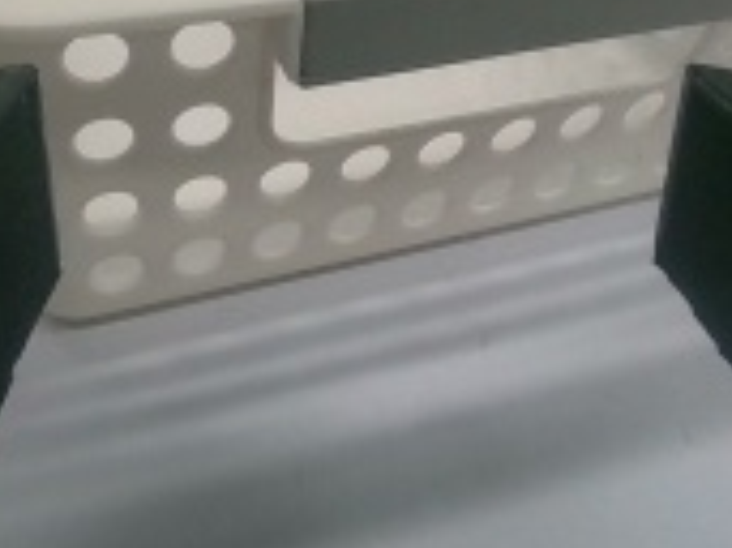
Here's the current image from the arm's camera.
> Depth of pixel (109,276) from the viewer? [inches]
That's 6.0 in.
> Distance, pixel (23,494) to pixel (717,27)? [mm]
~139 mm
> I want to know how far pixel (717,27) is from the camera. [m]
It's 0.162 m away.
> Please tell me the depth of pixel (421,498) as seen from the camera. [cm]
It's roughly 15.2 cm from the lens.
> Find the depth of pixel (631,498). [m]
0.156 m.
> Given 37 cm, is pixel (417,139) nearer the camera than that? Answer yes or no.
yes
